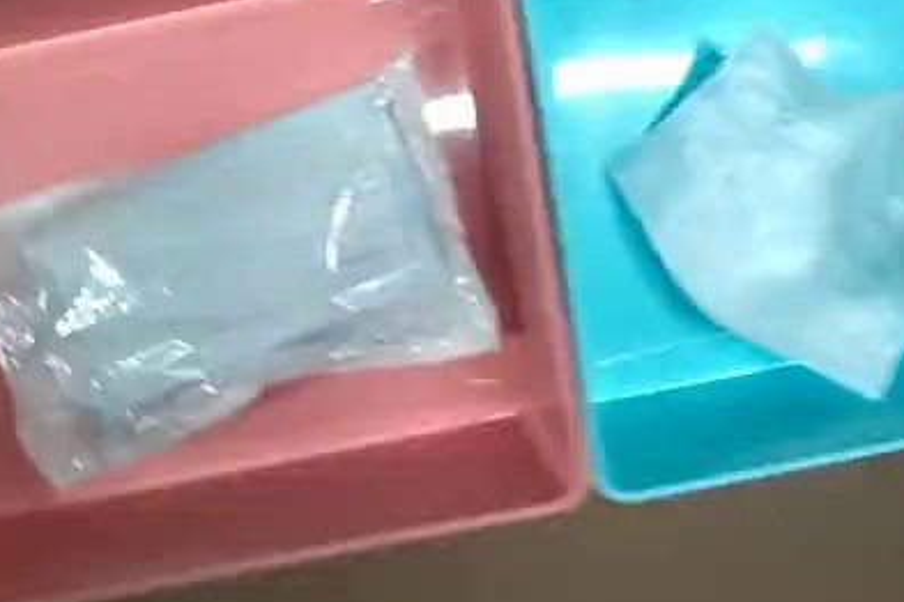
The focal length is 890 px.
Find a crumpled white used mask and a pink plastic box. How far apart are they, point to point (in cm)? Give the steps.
Crumpled white used mask: pixel (790, 230), depth ≈ 40.3 cm
Pink plastic box: pixel (148, 552), depth ≈ 38.4 cm
Difference across the image ≈ 31.9 cm
Depth difference = 40.3 - 38.4 = 1.9 cm
Straight-line distance = √(difference across the image² + depth difference²) = √(31.9² + 1.9²) = 32.0 cm
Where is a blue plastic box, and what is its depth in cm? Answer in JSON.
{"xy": [790, 414], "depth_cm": 39.9}
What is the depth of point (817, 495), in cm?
45.8
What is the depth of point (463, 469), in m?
0.402
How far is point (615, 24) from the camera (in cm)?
39.5
